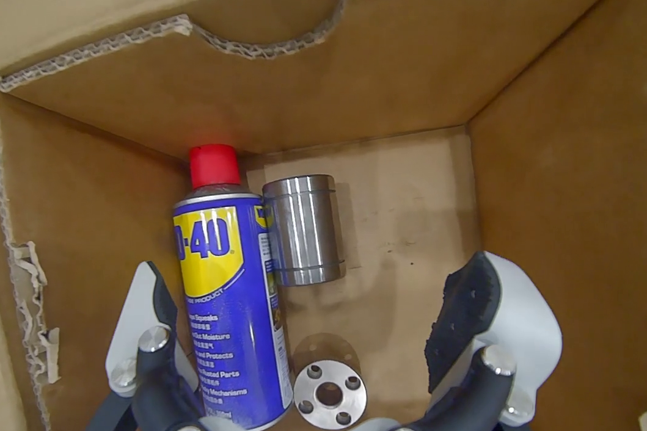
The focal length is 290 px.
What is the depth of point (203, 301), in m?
0.183
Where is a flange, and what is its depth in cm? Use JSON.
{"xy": [329, 396], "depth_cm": 23.0}
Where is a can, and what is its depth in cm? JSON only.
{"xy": [228, 304], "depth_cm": 18.2}
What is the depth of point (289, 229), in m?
0.184
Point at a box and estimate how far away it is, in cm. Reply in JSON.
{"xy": [356, 91], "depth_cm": 14.1}
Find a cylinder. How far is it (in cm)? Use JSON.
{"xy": [305, 231], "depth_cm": 18.3}
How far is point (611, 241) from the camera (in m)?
0.099
